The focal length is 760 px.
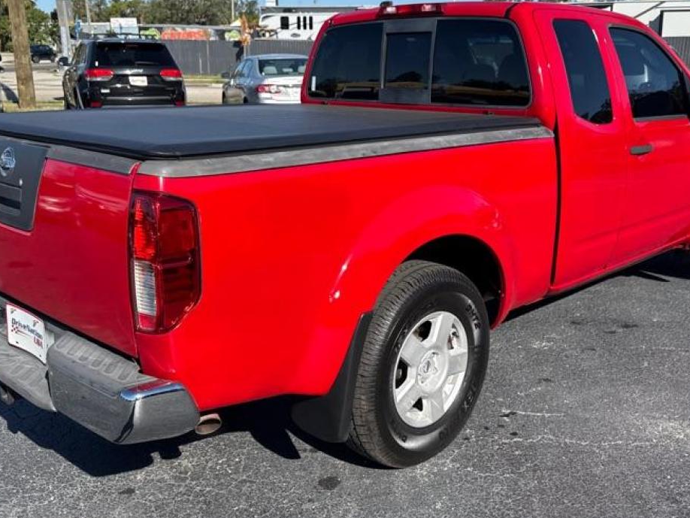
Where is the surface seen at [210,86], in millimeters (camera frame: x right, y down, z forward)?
(-6289, -8077, 35672)

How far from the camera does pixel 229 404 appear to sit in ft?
8.50

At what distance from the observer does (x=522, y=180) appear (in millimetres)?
3471

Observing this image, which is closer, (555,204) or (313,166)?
(313,166)

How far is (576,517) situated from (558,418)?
83 cm

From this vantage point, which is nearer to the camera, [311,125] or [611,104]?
[311,125]

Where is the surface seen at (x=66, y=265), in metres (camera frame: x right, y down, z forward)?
(-0.96, 0.02, 2.66)

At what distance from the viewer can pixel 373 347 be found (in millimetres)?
2874

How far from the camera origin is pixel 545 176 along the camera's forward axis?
3.60 meters

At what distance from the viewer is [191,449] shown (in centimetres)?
348

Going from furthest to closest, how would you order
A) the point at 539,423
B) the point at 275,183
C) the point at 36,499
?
the point at 539,423, the point at 36,499, the point at 275,183

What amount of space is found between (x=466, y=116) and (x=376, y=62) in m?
1.09

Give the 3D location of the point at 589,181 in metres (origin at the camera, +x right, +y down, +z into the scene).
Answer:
(1.26, -0.40, 3.89)

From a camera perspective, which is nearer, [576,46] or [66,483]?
[66,483]

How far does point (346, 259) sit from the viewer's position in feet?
8.92

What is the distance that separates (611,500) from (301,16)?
5143 centimetres

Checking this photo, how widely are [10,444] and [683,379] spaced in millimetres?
3415

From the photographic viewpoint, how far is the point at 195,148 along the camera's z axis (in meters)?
2.33

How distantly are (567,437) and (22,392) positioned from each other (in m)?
2.32

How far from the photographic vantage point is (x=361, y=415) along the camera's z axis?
2.94 m

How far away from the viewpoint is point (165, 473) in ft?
10.8

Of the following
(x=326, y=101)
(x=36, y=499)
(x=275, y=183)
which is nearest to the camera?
(x=275, y=183)

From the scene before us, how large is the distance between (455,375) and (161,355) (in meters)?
1.45
